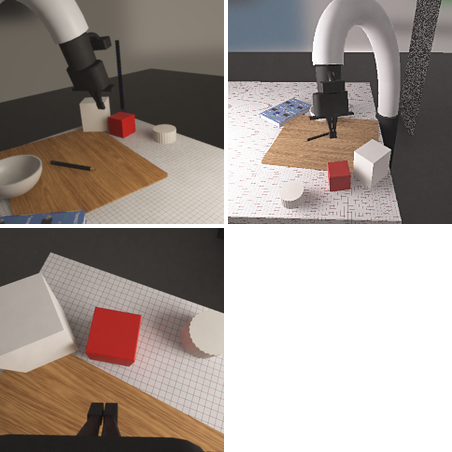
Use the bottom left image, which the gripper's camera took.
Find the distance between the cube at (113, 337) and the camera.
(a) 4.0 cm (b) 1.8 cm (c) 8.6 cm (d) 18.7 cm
d
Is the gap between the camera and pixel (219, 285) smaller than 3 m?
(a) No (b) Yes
b
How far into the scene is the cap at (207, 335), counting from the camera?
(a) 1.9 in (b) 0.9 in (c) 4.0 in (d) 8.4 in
d
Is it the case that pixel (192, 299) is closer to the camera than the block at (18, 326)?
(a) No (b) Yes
a
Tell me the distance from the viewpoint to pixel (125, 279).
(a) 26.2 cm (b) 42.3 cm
a
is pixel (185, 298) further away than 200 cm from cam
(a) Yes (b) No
b
